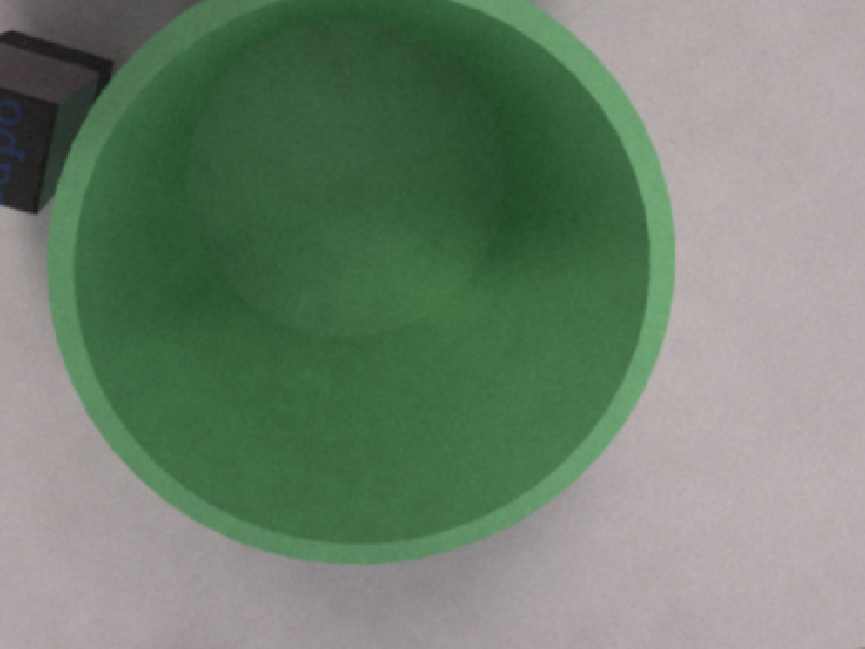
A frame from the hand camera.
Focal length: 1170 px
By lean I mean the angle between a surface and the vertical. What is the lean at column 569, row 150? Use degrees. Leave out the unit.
8
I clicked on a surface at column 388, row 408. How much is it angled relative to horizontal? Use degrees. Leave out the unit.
81
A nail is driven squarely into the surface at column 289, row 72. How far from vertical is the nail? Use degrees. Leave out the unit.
0
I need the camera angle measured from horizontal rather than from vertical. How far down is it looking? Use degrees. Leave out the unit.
70
